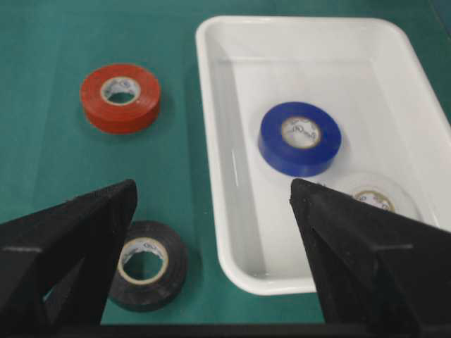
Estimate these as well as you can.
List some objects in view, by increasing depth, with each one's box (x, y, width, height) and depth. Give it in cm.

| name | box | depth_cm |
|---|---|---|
| black tape roll | [109, 221, 78, 90] | 31.7 |
| white tape roll | [330, 173, 91, 47] | 38.1 |
| red tape roll | [80, 64, 81, 70] | 41.4 |
| blue tape roll | [259, 102, 82, 75] | 41.8 |
| white plastic tray | [196, 17, 255, 278] | 48.8 |

